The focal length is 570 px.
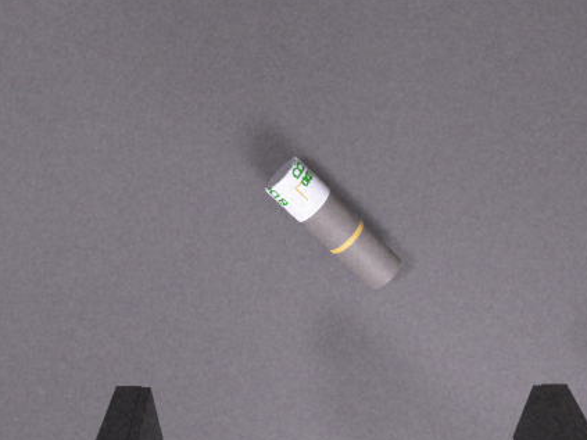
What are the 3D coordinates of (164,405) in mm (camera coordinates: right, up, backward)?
(-47, -67, -204)

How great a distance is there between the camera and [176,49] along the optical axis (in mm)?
174

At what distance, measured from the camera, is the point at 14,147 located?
17.5 cm

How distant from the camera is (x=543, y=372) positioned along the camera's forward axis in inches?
8.79

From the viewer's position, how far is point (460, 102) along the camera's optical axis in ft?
0.624

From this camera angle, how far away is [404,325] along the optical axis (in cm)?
20.9

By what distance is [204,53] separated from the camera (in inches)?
6.91

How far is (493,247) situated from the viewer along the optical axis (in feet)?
0.675

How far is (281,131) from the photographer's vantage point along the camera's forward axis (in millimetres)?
185

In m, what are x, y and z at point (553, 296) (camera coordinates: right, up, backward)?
(0.098, -0.029, -0.215)
